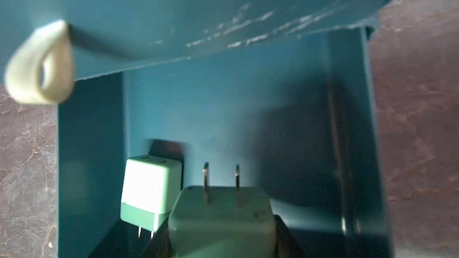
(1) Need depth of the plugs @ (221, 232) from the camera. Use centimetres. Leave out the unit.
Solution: 7.0
